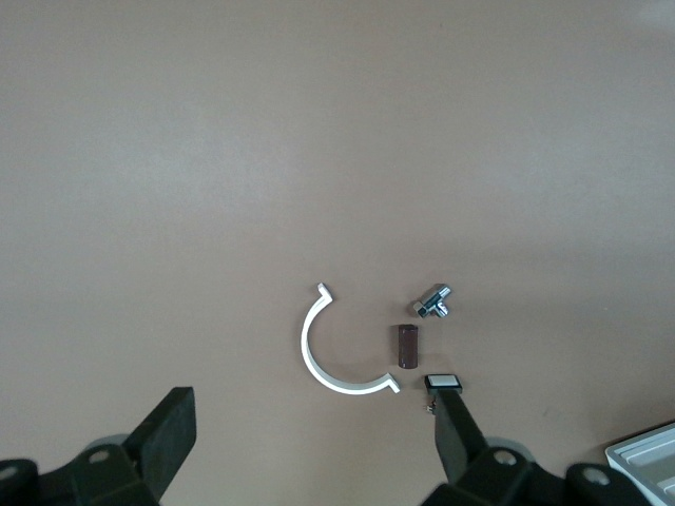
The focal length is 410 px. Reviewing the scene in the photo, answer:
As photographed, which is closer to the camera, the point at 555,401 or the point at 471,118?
the point at 471,118

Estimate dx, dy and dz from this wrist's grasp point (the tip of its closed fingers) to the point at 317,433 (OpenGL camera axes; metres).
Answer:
(-0.026, -0.216, -0.480)

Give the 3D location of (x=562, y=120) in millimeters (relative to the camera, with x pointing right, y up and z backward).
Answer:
(321, 198, -587)

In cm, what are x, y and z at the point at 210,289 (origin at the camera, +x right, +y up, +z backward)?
(-19.5, -4.8, -61.2)

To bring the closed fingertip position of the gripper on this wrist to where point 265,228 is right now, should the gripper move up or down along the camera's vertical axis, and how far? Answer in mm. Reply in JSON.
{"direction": "up", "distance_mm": 105}

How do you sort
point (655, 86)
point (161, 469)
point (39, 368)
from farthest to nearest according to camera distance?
point (39, 368) > point (655, 86) > point (161, 469)

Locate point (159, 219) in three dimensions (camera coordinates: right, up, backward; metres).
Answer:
(-0.265, 0.055, -0.597)

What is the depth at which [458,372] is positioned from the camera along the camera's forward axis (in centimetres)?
63.4

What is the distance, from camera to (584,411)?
2.119 ft

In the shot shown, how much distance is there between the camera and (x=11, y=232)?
0.596 m

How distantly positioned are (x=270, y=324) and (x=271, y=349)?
0.040 m

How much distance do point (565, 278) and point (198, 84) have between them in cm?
61.0

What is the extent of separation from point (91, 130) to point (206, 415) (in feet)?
1.503

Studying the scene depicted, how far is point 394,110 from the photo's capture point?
58.1 cm

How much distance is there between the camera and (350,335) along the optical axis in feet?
2.047

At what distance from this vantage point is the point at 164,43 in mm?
565

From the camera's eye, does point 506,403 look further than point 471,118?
Yes

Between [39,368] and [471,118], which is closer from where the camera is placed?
[471,118]

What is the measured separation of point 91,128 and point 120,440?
47.6 centimetres

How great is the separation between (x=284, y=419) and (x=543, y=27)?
69.1 cm

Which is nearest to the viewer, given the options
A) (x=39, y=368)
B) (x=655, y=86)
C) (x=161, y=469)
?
(x=161, y=469)

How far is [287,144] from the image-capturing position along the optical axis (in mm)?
586

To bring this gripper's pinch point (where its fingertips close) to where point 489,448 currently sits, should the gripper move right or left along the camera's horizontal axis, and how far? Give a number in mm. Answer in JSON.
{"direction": "right", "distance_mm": 52}

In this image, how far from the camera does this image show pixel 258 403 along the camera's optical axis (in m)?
0.636

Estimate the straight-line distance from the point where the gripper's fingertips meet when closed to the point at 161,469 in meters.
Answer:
0.060

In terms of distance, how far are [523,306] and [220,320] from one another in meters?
0.461

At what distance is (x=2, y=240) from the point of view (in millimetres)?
597
